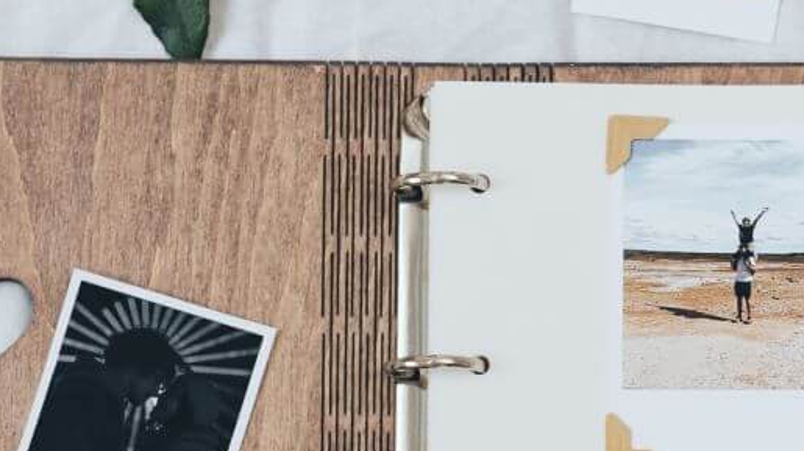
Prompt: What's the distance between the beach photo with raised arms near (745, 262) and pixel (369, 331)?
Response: About 0.094 meters, straight-line.

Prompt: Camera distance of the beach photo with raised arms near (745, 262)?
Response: About 0.615 meters.

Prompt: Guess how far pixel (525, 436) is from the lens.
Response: The depth is 0.615 meters.

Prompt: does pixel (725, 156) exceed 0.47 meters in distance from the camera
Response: yes

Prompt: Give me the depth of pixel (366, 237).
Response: That's 0.623 meters.

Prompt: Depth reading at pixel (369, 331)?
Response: 0.622 meters from the camera.

